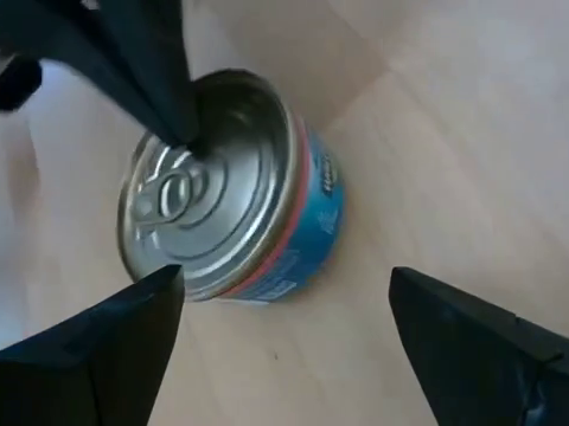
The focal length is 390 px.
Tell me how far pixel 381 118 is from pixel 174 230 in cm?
8.9

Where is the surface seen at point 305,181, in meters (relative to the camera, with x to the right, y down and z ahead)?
(0.006, -0.010, 0.124)

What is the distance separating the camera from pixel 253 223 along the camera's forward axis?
0.12 meters

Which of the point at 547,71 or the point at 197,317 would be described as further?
the point at 197,317

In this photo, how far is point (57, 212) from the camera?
266mm

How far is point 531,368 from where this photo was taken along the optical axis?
2.53 inches

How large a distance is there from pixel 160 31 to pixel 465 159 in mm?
116

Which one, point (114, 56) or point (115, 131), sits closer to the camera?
point (114, 56)

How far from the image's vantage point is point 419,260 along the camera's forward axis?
136 millimetres

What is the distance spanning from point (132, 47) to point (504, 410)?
0.14m

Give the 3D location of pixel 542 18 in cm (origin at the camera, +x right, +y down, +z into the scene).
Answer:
(8.2, -6.2, 12.9)

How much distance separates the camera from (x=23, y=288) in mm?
275

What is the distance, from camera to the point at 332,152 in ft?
0.52

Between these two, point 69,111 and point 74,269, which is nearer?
point 74,269

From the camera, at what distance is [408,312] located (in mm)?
100

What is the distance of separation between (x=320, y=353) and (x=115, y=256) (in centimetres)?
14.0

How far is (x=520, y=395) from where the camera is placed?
0.07 meters

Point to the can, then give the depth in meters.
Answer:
(227, 200), 0.126 meters
